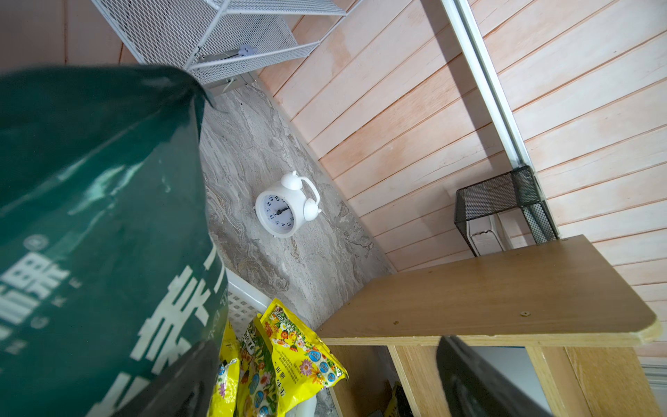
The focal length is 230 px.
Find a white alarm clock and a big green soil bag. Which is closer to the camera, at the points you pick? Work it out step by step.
White alarm clock: pixel (283, 207), depth ≈ 39.4 cm
Big green soil bag: pixel (77, 255), depth ≈ 6.0 cm
Comparison: 6.0 < 39.4
Closer to the camera: big green soil bag
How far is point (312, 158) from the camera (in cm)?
60.3
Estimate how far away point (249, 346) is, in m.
0.247
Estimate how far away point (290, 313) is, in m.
0.262
